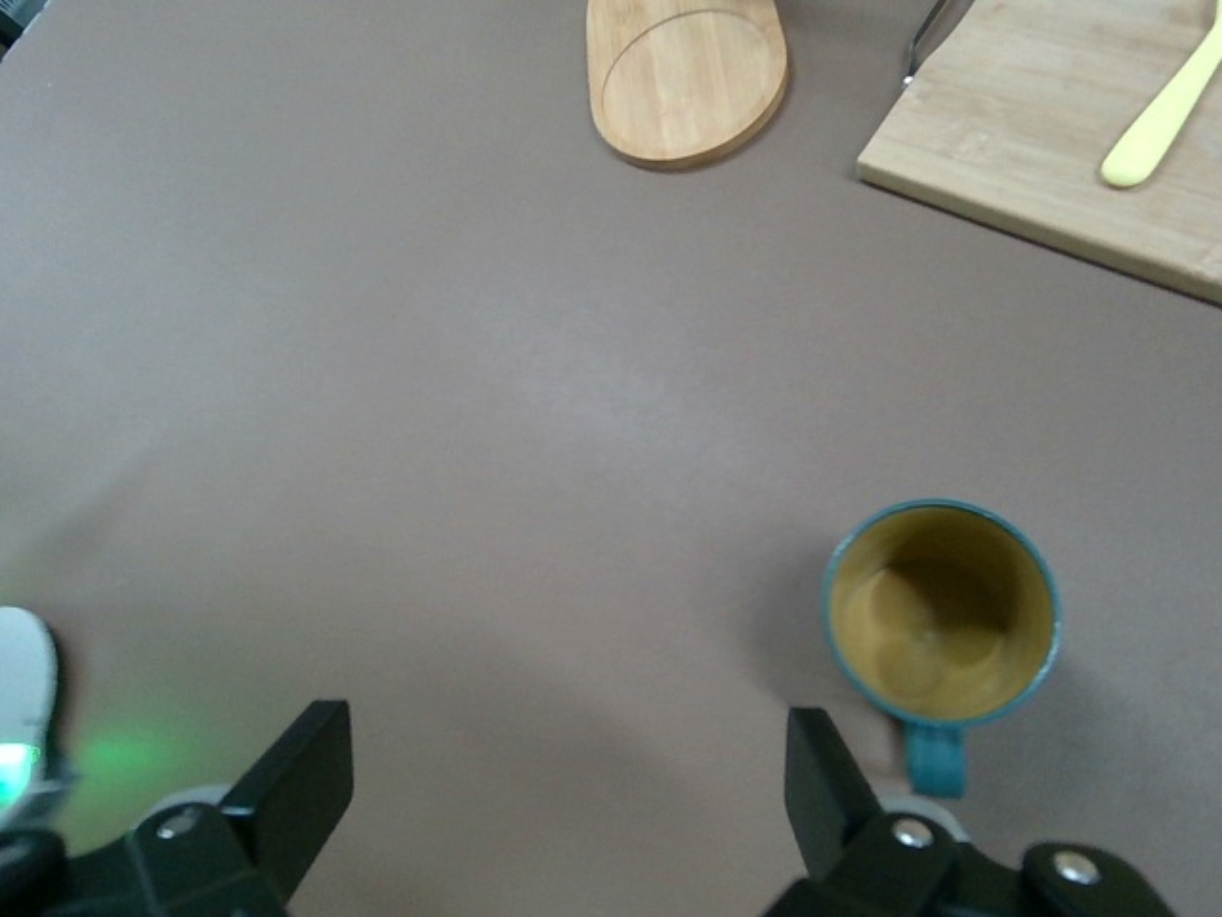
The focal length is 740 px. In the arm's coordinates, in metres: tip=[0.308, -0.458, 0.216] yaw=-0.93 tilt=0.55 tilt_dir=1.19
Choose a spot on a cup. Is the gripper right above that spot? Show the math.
Cup: at (940, 616)
Where the gripper would land: (740, 749)
Offset right in the image ≈ 0.102 m
Offset up in the image ≈ 0.058 m
Image right, in the arm's axes = (cos(yaw), sin(yaw)) = (cos(-0.93), sin(-0.93)) = (0.598, -0.802)
Image up, in the arm's axes = (-sin(yaw), cos(yaw)) = (0.802, 0.598)
Move = offset right × image right + offset up × image up = 0.102 × (0.598, -0.802) + 0.058 × (0.802, 0.598) = (0.108, -0.047) m
New position = tip + move = (0.308, -0.458) + (0.108, -0.047) = (0.416, -0.505) m
Distance to move = √(0.108² + (-0.047)²) = 0.118 m
Lined up (within 0.02 m)? 0.118 ≥ 0.02, so no
